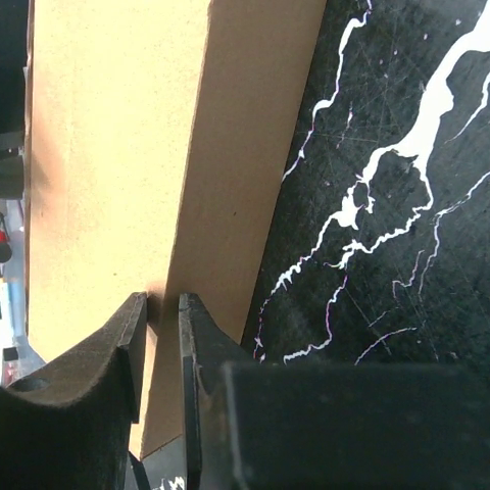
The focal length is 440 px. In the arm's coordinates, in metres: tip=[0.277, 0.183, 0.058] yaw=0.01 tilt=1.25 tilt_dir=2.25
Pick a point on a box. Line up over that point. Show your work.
Box: pixel (167, 79)
Where the gripper would land: (226, 296)
Error right in the picture ≈ 0.018 m, after correcting for the viewing angle (in raw pixels, the point is left of the landing spot)
Error up in the picture ≈ 0.068 m
Picture right, in the arm's axes = (cos(yaw), sin(yaw)) = (cos(0.01), sin(0.01)) = (1.000, 0.010)
Picture up, in the arm's axes = (-sin(yaw), cos(yaw)) = (-0.010, 1.000)
Move = error right × picture right + error up × picture up = 0.018 × (1.000, 0.010) + 0.068 × (-0.010, 1.000) = (0.017, 0.068) m
Target = tip + move = (0.277, 0.183) + (0.017, 0.068) = (0.294, 0.251) m
Distance to move = √(0.017² + 0.068²) = 0.070 m
Lined up before the move (within 0.02 m)? 0.070 ≥ 0.02, so no
